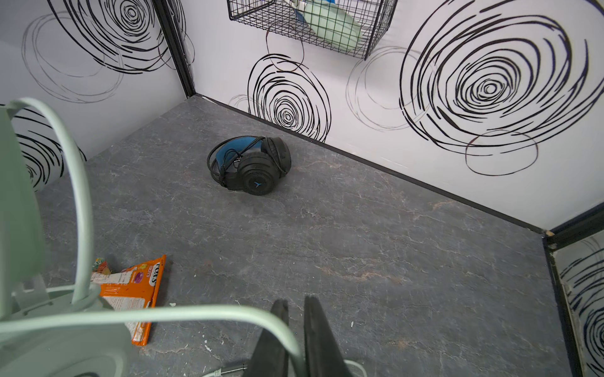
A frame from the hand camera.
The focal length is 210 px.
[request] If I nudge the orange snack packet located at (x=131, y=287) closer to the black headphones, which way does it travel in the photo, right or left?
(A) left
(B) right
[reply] B
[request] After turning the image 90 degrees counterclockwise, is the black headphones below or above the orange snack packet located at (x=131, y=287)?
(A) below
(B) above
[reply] B
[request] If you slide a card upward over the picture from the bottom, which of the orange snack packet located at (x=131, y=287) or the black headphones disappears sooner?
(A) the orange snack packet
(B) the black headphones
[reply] A
